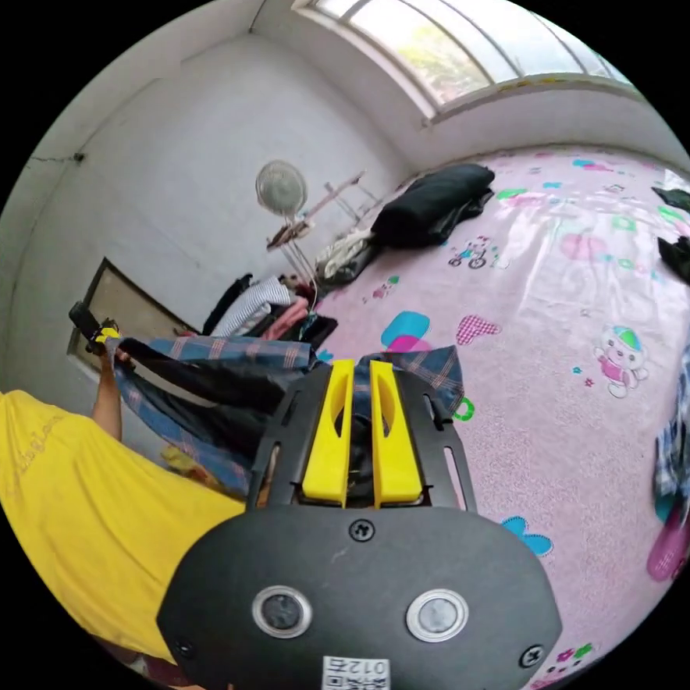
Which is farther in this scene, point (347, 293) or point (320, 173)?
point (320, 173)

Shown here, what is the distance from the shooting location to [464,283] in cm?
56.6

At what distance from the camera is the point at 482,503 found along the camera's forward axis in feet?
0.780

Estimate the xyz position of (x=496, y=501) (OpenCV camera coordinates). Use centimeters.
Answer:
(22.8, 23.3, 22.5)

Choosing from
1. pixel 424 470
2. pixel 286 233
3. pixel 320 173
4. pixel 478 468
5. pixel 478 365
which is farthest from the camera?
pixel 320 173

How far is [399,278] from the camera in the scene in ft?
2.696

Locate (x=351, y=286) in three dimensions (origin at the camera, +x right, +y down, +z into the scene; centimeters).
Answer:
(3.1, -29.0, 106.7)

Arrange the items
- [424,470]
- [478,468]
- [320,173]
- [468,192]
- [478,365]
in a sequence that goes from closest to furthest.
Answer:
[424,470] < [478,468] < [478,365] < [468,192] < [320,173]

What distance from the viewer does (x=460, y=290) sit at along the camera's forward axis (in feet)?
1.847

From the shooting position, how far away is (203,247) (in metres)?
1.399

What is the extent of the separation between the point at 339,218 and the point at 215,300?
4.043 feet

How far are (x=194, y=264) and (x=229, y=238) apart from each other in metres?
0.337

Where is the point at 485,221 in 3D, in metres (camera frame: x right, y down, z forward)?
(0.550, -0.506, 0.686)

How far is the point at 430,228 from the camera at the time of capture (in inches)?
29.85

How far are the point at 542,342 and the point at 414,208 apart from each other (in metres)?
0.682

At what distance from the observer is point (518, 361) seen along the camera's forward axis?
1.096 feet

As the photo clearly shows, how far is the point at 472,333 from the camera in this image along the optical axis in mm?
452

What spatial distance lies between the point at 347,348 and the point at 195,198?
166.5cm

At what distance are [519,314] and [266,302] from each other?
728 millimetres

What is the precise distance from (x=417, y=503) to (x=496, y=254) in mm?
739

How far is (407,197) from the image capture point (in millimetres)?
797

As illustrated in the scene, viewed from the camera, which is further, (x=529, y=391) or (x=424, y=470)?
(x=529, y=391)

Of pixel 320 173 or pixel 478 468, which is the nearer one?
pixel 478 468
